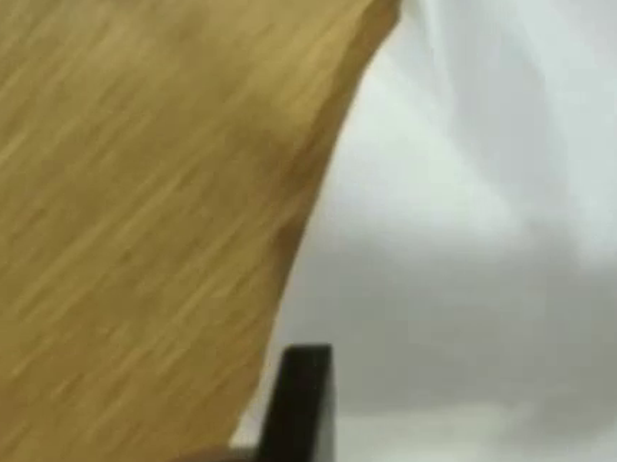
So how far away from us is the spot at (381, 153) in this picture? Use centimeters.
about 16.5 cm
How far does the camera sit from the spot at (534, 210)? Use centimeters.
about 16.6 cm
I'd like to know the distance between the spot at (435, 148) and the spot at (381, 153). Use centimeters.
about 0.9 cm
